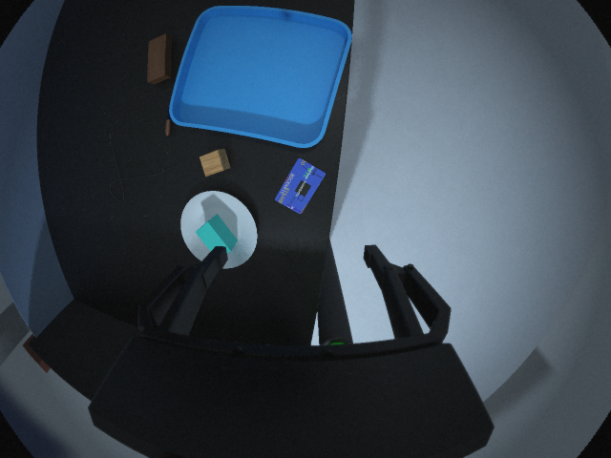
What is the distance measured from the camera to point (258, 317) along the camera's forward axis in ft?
1.613

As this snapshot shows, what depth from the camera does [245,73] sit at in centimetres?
29.8

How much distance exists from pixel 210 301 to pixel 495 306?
223.0 centimetres

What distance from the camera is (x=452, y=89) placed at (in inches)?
32.27

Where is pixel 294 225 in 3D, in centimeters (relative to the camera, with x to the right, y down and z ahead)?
(-2.0, -0.6, 40.4)

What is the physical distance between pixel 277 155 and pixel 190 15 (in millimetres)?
356

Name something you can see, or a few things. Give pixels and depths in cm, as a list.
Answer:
- block (215, 162): 32.5 cm
- plug (168, 124): 31.9 cm
- plate (231, 218): 39.5 cm
- card (300, 186): 37.6 cm
- tray (261, 73): 30.0 cm

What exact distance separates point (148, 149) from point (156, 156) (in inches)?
1.04

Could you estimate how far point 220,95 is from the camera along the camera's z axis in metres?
0.312

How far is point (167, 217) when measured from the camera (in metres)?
0.397

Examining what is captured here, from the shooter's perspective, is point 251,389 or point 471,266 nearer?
point 251,389

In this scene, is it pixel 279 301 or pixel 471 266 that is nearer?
pixel 279 301

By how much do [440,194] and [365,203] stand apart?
1.462 feet

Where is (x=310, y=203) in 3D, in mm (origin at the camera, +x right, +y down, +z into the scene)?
(9, -45, 389)

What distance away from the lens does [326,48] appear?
0.924 ft

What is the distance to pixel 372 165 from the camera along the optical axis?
0.995 meters

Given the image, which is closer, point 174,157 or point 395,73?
point 174,157

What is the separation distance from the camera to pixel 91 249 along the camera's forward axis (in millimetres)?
431
